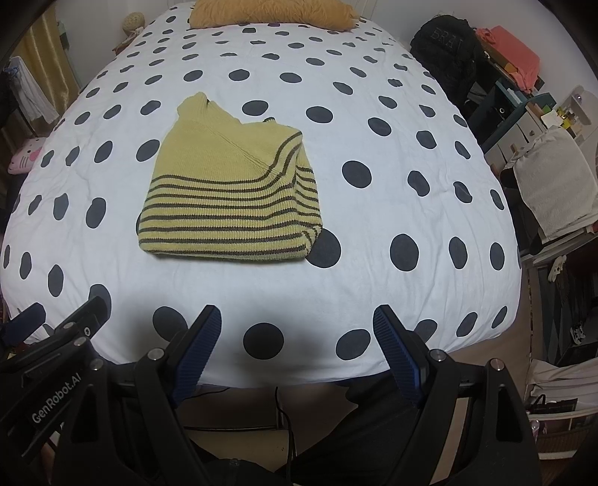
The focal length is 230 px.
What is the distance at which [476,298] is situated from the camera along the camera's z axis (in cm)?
37.3

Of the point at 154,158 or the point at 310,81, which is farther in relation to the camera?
the point at 310,81

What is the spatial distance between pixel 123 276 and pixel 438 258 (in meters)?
0.554

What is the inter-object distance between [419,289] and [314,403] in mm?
559

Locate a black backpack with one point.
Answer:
[444,49]

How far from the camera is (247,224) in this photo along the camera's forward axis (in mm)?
301

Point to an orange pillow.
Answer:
[272,13]

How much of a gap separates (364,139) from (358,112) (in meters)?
0.101

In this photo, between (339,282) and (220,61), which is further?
(220,61)

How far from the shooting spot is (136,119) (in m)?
0.409

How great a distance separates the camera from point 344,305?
33.6 cm

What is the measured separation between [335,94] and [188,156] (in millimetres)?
423

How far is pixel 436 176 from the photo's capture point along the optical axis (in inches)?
17.69

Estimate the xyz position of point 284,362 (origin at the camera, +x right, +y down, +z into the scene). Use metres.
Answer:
(-0.020, 0.183, 0.329)

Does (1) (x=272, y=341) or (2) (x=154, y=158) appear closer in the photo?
(1) (x=272, y=341)

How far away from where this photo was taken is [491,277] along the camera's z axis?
0.377 m

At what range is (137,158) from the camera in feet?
1.216

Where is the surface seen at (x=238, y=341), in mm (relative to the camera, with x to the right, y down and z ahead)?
(-87, 141, 313)

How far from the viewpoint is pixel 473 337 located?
0.398 metres
